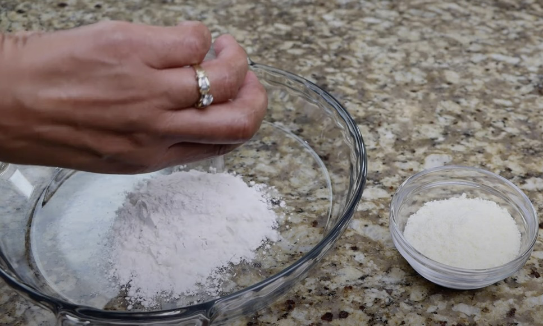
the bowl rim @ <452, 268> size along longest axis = 3.1in
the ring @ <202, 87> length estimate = 0.8in
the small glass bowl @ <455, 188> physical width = 3.4in
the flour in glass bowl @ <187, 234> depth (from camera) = 18.0in
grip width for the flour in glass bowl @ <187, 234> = 3.8in
